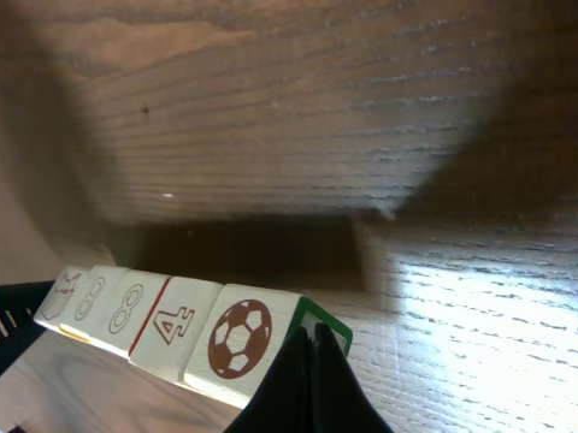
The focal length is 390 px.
Distance (the spot at column 448, row 312, the spot at column 497, row 276) (m): 0.018
the spot at column 553, row 326–the spot at column 508, row 309 distance (m): 0.010
the spot at column 508, row 309 z distance from camera (m): 0.099
lens-to-spot at column 497, row 276 distance (m): 0.098
line length the spot at column 189, row 355 to the spot at column 384, row 353 (m): 0.063
